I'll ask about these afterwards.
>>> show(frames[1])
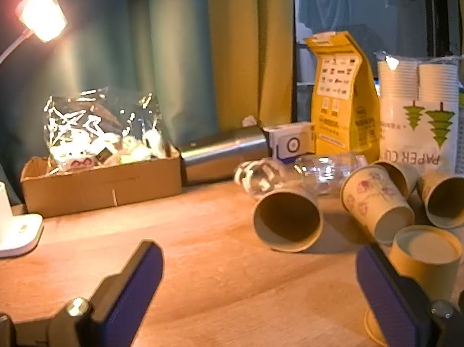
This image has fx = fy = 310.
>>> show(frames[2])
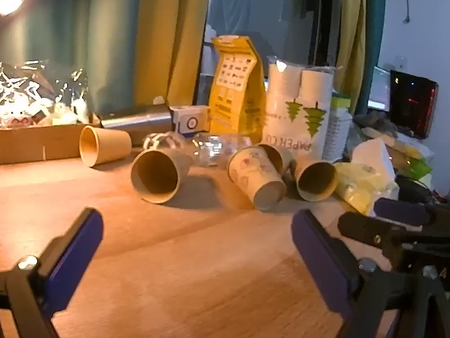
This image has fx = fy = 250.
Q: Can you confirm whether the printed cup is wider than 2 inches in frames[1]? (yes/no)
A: Yes
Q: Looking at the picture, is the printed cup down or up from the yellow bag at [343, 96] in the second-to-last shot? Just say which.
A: Down
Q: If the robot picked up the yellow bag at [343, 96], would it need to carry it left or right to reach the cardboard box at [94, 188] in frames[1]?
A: Left
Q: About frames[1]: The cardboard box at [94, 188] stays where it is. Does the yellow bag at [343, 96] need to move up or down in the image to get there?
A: Down
